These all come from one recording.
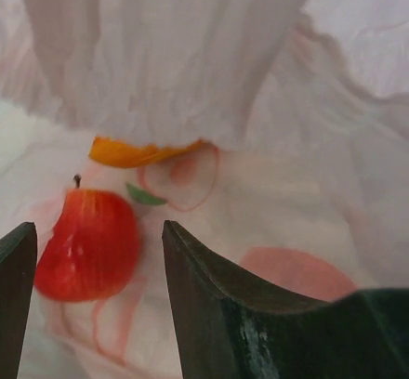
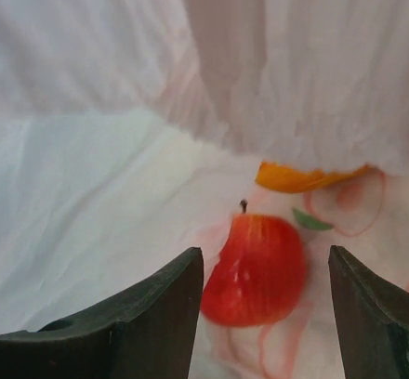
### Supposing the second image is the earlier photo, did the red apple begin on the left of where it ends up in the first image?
no

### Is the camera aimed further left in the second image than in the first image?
yes

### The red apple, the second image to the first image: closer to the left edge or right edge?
left edge

